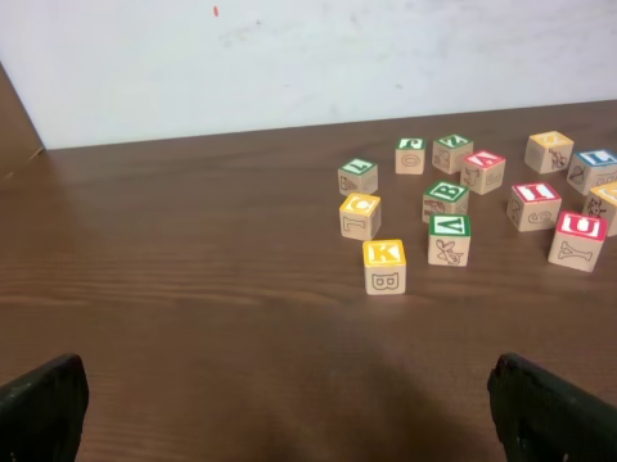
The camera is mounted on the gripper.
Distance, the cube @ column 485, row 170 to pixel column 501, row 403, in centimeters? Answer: around 34.9 centimeters
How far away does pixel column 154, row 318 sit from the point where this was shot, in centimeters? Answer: around 33.4 centimeters
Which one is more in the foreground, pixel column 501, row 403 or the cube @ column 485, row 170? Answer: pixel column 501, row 403
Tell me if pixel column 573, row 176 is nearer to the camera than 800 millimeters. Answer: yes
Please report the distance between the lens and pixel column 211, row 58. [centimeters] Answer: around 56.9 centimeters
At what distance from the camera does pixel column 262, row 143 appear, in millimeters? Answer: around 587 millimeters
